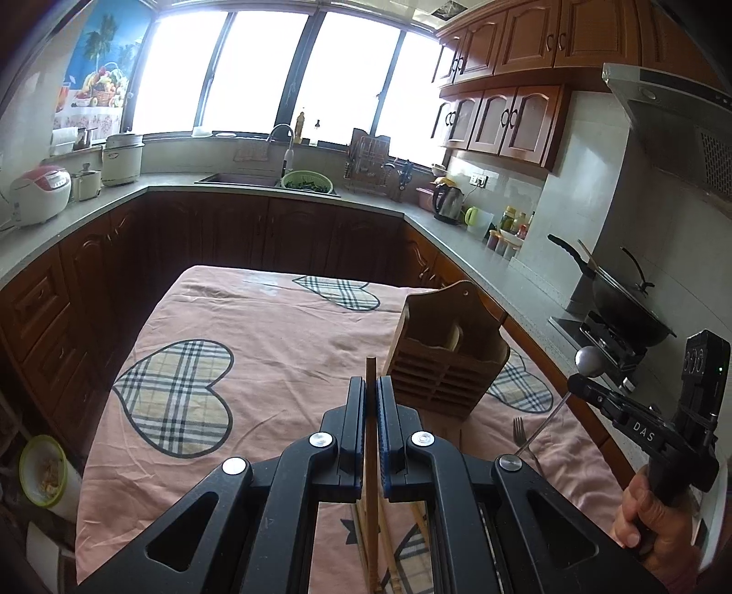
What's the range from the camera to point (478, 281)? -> Close to 36.1 in.
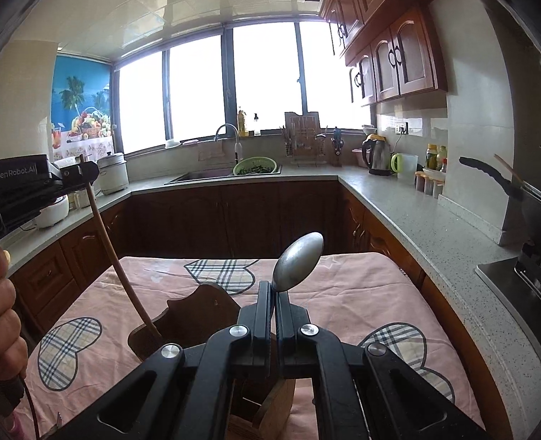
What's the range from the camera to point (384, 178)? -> Close to 41.6 in.
